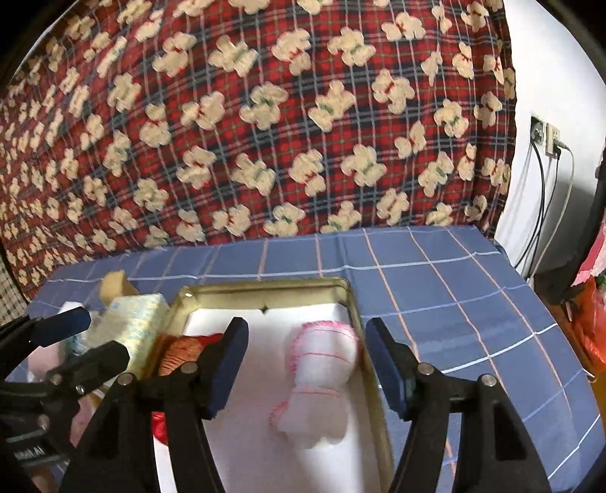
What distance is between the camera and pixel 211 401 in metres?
0.063

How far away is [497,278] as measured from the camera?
281mm

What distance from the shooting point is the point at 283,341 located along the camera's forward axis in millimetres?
234

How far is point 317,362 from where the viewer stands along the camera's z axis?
0.162m

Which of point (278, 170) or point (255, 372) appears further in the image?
point (278, 170)

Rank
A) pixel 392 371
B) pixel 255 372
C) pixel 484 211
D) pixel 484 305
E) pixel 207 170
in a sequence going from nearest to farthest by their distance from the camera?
pixel 392 371 → pixel 255 372 → pixel 484 305 → pixel 207 170 → pixel 484 211

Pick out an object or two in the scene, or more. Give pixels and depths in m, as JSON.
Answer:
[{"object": "red plaid blanket", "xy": [265, 133], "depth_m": 0.322}]

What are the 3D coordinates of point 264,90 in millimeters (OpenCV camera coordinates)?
(-61, -255, 275)

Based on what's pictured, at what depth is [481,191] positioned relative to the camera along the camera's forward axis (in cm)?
36.3

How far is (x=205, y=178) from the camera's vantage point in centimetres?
35.0

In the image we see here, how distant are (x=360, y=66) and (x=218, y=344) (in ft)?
1.304

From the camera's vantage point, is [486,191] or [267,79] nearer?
[267,79]

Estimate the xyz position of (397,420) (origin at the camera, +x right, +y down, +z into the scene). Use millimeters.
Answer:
(81, 140, 159)

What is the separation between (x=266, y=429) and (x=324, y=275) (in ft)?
0.728

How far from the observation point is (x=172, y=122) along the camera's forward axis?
278 mm

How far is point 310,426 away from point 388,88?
0.433m

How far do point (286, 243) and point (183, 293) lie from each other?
213mm

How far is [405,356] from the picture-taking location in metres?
0.081
